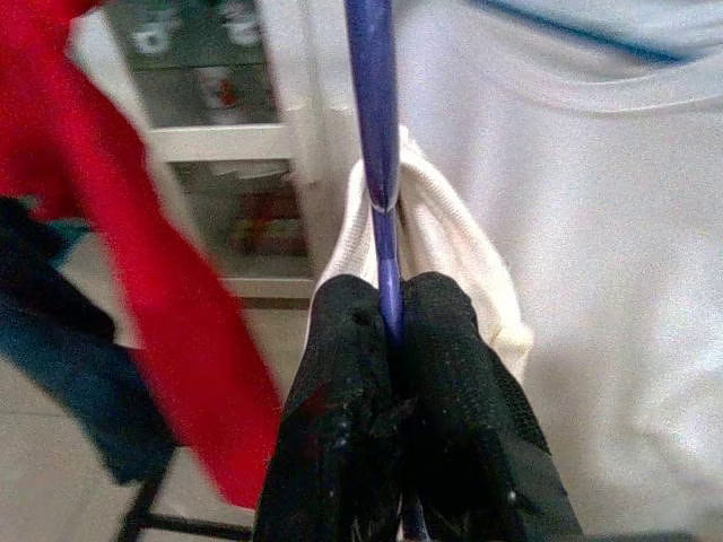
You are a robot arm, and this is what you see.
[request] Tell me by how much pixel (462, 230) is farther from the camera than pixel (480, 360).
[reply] 74 millimetres
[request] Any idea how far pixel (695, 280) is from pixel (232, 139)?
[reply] 799 millimetres
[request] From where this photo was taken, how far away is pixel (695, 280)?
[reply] 194 millimetres
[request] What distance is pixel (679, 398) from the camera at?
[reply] 220 millimetres
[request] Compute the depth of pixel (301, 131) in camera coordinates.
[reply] 768 millimetres
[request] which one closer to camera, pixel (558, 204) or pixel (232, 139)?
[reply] pixel (558, 204)
